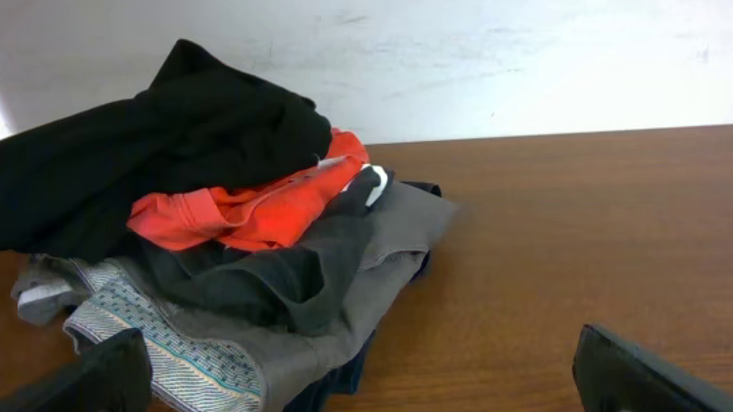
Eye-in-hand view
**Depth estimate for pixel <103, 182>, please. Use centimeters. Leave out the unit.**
25.1

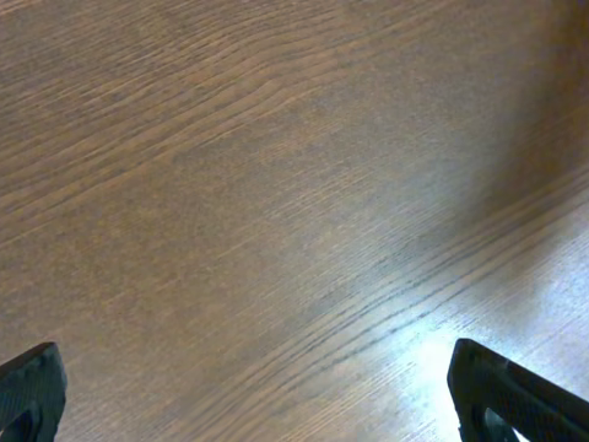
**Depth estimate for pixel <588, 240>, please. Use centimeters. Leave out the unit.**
31.9

